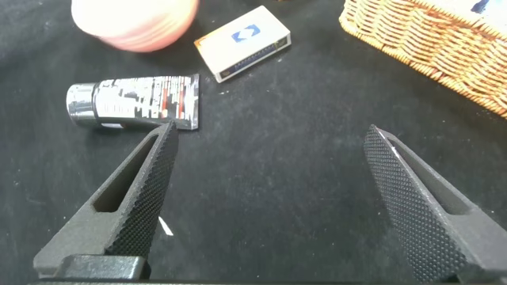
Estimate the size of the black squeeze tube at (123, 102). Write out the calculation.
Physical size ≈ 13.0 cm
Edge pixels: (66, 102), (198, 102)
Size in pixels = 198 - 66 = 132 px
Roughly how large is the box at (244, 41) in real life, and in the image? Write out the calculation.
Physical size ≈ 9.5 cm
Edge pixels: (206, 62), (280, 22)
Size in pixels = sqrt((280 - 206)^2 + (62 - 22)^2) = 84 px
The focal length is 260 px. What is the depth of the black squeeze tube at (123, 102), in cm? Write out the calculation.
Distance = focal length * physical size / size in pixels = 260 * 13.0 / 132 = 25.6 cm
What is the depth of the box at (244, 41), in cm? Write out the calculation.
Distance = focal length * physical size / size in pixels = 260 * 9.5 / 84 = 29.4 cm
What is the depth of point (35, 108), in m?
0.32
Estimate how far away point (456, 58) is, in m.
0.21
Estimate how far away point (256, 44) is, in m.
0.28
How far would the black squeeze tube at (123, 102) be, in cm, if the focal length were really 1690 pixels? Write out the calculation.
Distance = focal length * physical size / size in pixels = 1690 * 13.0 / 132 = 166.4 cm
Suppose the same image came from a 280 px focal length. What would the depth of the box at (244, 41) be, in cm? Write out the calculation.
Distance = focal length * physical size / size in pixels = 280 * 9.5 / 84 = 31.7 cm
